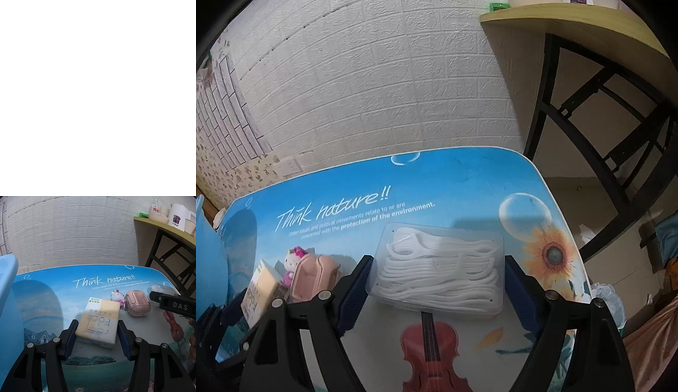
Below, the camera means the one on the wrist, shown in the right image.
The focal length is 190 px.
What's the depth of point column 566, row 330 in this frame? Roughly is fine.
44 millimetres.
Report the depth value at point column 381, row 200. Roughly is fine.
166 millimetres.
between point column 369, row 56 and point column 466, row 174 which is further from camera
Point column 369, row 56.
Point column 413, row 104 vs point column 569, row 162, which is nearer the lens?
Point column 413, row 104.
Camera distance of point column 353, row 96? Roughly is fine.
465 millimetres.
